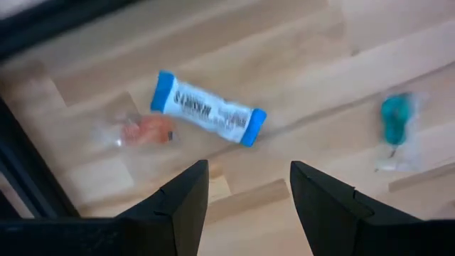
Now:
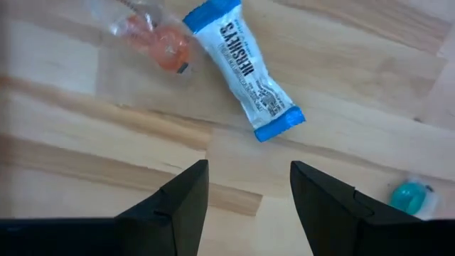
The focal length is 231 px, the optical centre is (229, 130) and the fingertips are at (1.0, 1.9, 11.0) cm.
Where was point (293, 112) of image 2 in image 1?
[256, 113]
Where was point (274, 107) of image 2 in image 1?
[241, 120]
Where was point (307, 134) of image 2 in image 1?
[280, 118]
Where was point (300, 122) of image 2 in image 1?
[265, 117]
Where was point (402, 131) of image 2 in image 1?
[349, 69]
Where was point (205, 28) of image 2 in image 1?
[166, 105]
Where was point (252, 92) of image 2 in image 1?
[219, 122]
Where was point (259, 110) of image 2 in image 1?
[231, 130]
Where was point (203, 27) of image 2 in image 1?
[164, 105]
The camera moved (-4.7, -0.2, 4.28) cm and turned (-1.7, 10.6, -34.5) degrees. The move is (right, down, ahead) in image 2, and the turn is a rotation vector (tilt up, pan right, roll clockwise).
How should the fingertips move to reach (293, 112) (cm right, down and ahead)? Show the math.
Match in image 1: (256, 113)
Lens distortion: small
Without the rotation = (256, 113) rotated by (1.7, -10.6, 34.5) degrees = (223, 112)
Disparity in x = 223 - 293 = -70 px
Pixels from centre = 223 - 229 = -6 px
Depth = (focal length * move right - pixels from centre * move ahead) / disparity = (231 * (-4.7) - (-6) * 4.28) / (-70) = (-1085.7 - (-25.68)) / (-70) = -1060.02 / (-70) = 15.1 cm
Right of the camera = (x - centre x) * depth / focal length = (293 - 229) * 15.1 / 231 = 4.2 cm
Down from the camera = (y - centre y) * depth / focal length = (112 - 130) * 15.1 / 231 = -1.2 cm
Offset = (right, down, depth) - fingertips = (4.2, -1.2, 15.1) - (1.0, 1.9, 11.0) = (3.2, -3.1, 4.1) cm
Would closing now pinch that exact spot? no
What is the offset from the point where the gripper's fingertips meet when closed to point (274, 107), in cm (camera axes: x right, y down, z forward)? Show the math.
Match in image 1: (241, 120)
Lens distortion: small
Without the rotation = (241, 120) rotated by (1.7, -10.6, 34.5) degrees = (206, 109)
Disparity in x = 206 - 274 = -68 px
Pixels from centre = 206 - 229 = -23 px
Depth = (focal length * move right - pixels from centre * move ahead) / disparity = (231 * (-4.7) - (-23) * 4.28) / (-68) = (-1085.7 - (-98.44)) / (-68) = -987.26 / (-68) = 14.5 cm
Right of the camera = (x - centre x) * depth / focal length = (274 - 229) * 14.5 / 231 = 2.8 cm
Down from the camera = (y - centre y) * depth / focal length = (107 - 130) * 14.5 / 231 = -1.4 cm
Offset = (right, down, depth) - fingertips = (2.8, -1.4, 14.5) - (1.0, 1.9, 11.0) = (1.8, -3.3, 3.5) cm
Would closing now pinch that exact spot? no
